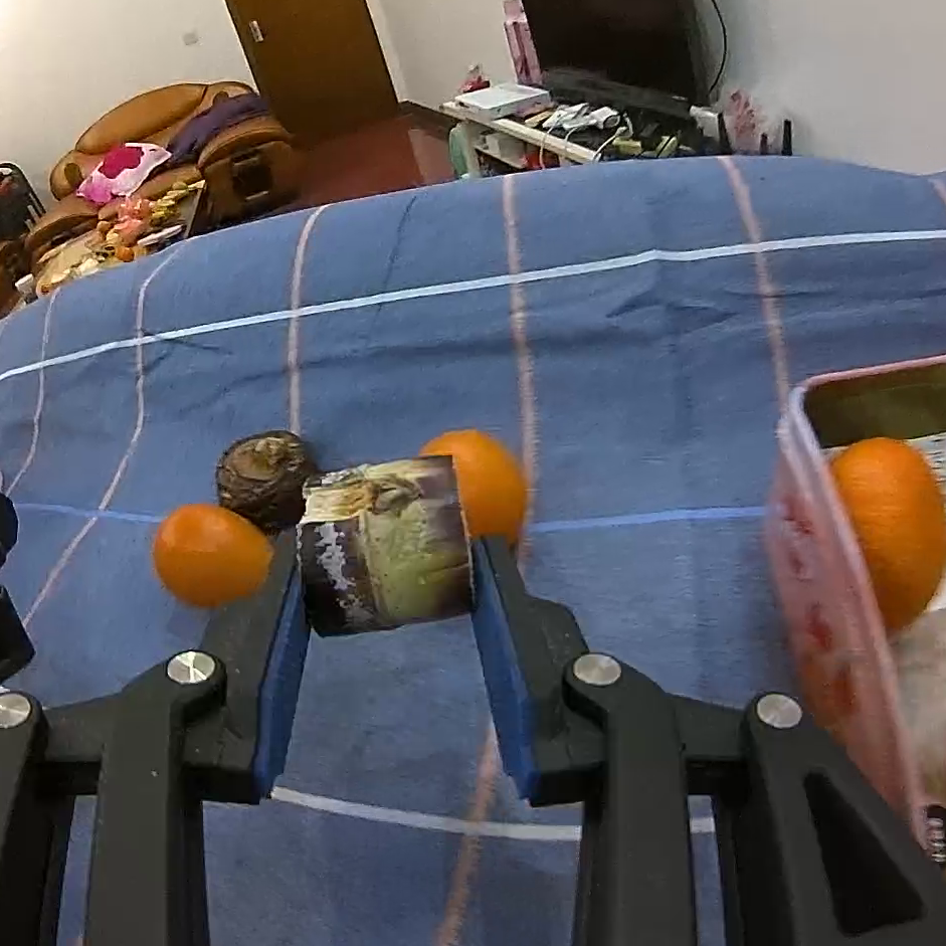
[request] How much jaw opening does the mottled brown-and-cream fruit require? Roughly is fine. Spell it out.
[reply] three centimetres
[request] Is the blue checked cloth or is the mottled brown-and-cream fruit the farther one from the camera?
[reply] the blue checked cloth
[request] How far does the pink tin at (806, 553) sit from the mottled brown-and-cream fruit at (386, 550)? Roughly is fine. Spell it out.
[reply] ten centimetres
